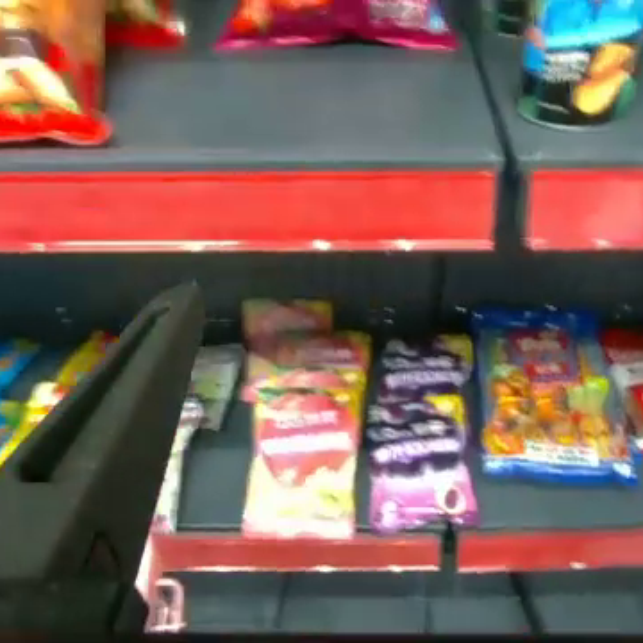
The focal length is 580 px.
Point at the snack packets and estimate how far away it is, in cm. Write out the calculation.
Location: (424, 429)
Edge pixels: (365, 434), (467, 431)
Size in pixels = sqrt((467 - 365)^2 + (434 - 431)^2) = 102 px
Real size: about 11.4 cm
Depth = focal length * real size / size in pixels = 580 * 11.4 / 102 = 64.8 cm
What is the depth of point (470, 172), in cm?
29.0
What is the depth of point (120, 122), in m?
0.33
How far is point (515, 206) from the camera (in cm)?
30.3
